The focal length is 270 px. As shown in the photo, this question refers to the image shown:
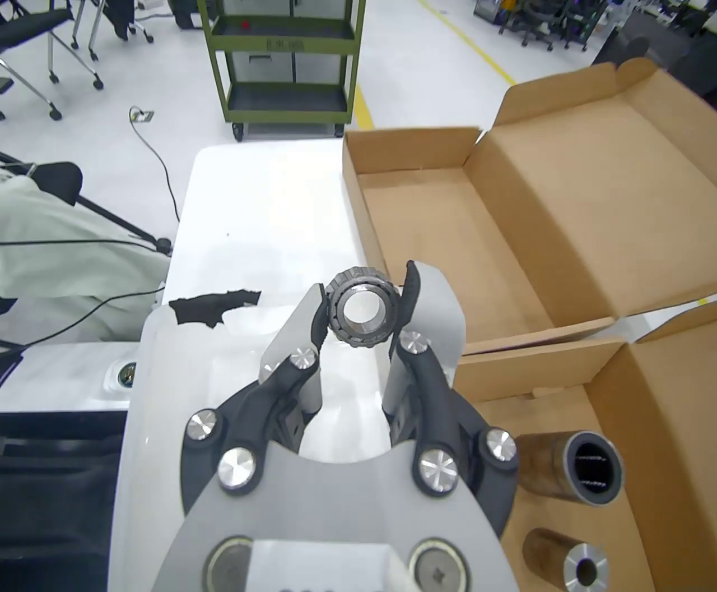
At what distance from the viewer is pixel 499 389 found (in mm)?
245

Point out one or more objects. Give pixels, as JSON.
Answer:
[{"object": "ring", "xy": [362, 312]}]

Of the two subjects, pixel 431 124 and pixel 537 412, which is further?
pixel 431 124

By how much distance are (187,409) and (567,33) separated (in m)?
5.280

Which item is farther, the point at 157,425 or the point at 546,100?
the point at 546,100

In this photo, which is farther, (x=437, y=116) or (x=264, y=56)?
(x=437, y=116)

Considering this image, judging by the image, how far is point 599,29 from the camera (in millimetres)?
3143

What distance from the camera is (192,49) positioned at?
1.968 metres

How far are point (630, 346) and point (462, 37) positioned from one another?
3642 mm

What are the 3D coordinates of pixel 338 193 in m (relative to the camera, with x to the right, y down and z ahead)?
(-0.016, -0.136, 0.398)

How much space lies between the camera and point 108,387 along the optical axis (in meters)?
0.451

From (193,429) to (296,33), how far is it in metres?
1.545

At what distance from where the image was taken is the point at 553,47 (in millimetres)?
2877

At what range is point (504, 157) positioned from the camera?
358 mm

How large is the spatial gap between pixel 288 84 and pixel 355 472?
185.1 centimetres

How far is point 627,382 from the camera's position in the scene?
8.78 inches

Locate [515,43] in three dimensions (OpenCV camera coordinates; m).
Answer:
(1.849, -2.661, 2.684)

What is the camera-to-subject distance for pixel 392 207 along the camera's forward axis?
384 millimetres
